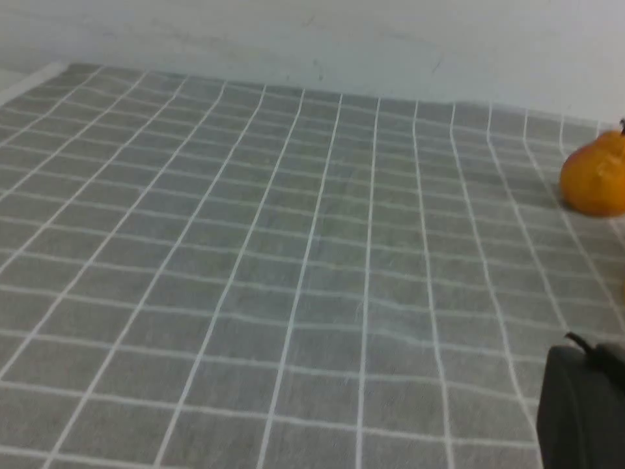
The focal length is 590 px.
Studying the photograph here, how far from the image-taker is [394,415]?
1.032 feet

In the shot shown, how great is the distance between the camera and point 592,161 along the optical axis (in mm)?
546

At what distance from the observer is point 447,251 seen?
1.569ft

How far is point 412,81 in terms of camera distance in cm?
74.7

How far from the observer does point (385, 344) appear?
1.201 feet

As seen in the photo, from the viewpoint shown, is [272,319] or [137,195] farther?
[137,195]

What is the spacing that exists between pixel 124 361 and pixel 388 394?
0.482 feet

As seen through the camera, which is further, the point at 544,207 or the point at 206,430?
the point at 544,207

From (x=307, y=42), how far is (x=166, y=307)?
466 mm

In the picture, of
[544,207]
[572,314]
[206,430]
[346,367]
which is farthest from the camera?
[544,207]

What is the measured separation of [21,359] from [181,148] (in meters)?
0.31

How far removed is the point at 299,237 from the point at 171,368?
17.1 cm

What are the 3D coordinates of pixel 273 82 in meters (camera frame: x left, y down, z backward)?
(0.049, -0.195, -0.764)

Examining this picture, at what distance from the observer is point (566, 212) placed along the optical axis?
1.877ft

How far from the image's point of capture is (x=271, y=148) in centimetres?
61.7

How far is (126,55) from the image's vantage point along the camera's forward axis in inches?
30.02

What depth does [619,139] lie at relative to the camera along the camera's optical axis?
0.54 meters

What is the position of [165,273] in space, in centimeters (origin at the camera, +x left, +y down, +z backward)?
(9.8, 2.7, -40.5)

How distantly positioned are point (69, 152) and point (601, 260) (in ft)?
1.58

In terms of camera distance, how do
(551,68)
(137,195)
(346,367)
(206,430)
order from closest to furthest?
(206,430)
(346,367)
(137,195)
(551,68)

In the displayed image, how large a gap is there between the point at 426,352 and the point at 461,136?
0.43m

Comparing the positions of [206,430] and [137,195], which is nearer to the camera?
[206,430]

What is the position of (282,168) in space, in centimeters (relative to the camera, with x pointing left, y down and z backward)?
(2.9, -6.5, -57.9)
